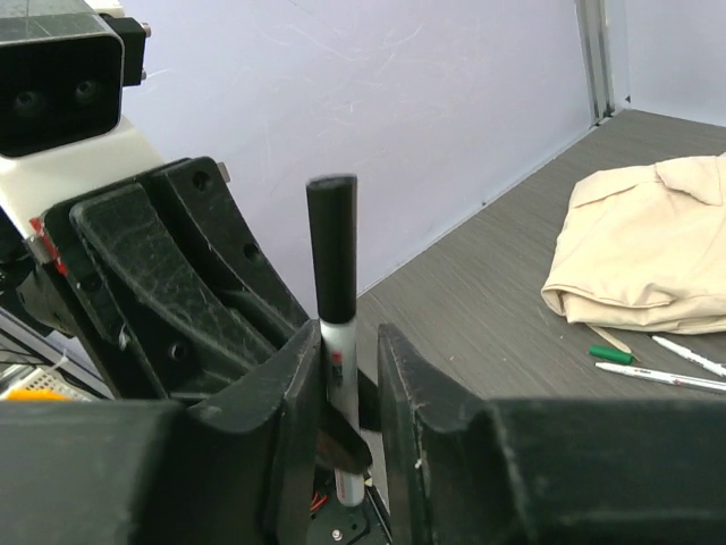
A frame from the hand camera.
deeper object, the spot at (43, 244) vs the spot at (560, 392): The spot at (560, 392)
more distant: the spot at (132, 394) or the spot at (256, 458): The spot at (132, 394)
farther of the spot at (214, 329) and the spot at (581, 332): The spot at (581, 332)
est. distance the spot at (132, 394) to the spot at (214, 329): 52 millimetres
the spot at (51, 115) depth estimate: 141 millimetres
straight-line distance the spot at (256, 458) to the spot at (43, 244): 130 millimetres
